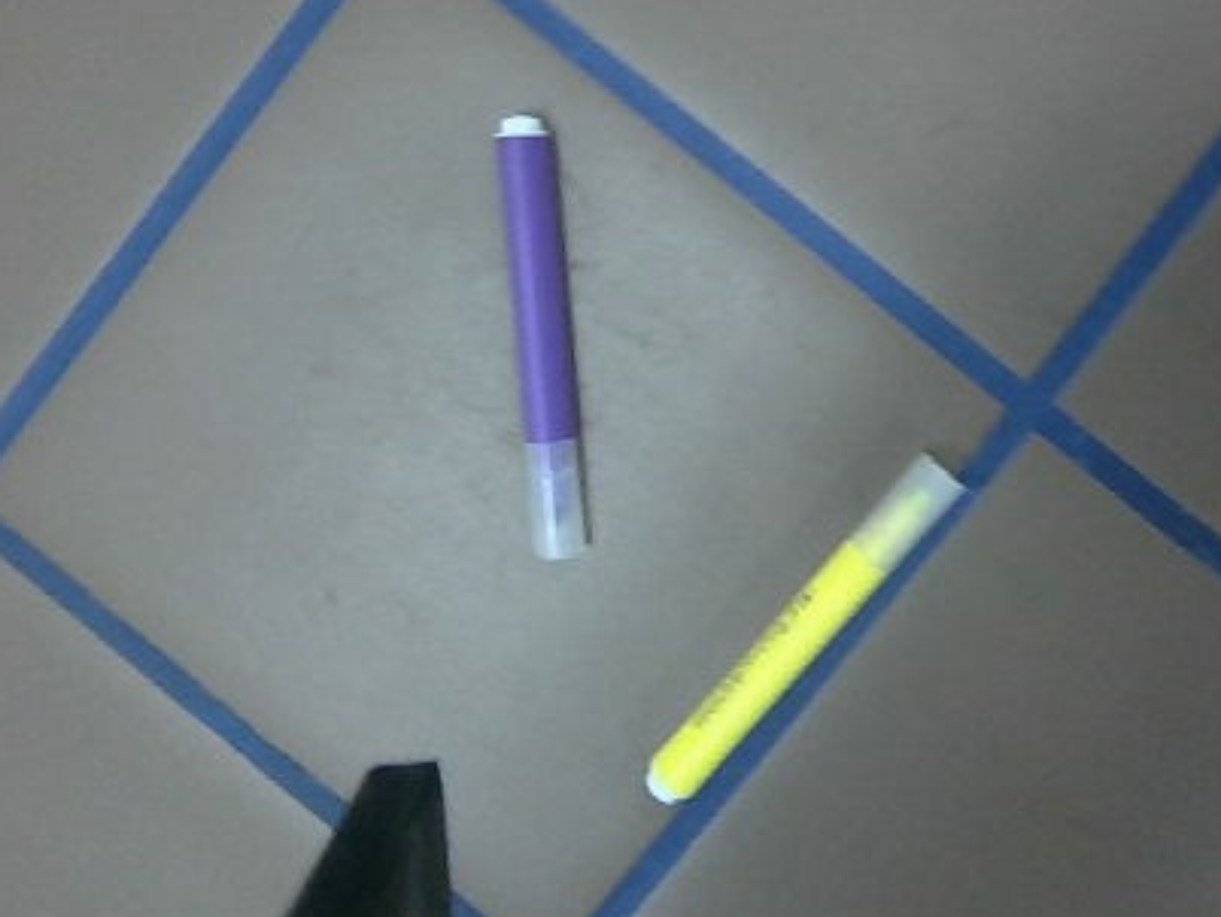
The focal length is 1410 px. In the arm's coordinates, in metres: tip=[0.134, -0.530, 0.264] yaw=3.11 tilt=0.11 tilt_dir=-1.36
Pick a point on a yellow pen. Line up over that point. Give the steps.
Yellow pen: pixel (921, 496)
Going straight down, the gripper lands at: (831, 463)
Gap right in the image ≈ 0.026 m
Gap up in the image ≈ -0.009 m
Image right, in the arm's axes = (cos(yaw), sin(yaw)) = (cos(3.11), sin(3.11)) = (-1.000, 0.032)
Image up, in the arm's axes = (-sin(yaw), cos(yaw)) = (-0.032, -1.000)
Move = gap right × image right + gap up × image up = 0.026 × (-1.000, 0.032) + (-0.009) × (-0.032, -1.000) = (-0.026, 0.010) m
New position = tip + move = (0.134, -0.530) + (-0.026, 0.010) = (0.108, -0.520) m
Distance to move = √((-0.026)² + 0.010²) = 0.028 m
Already lined up (within 0.02 m)? 0.028 ≥ 0.02, so no
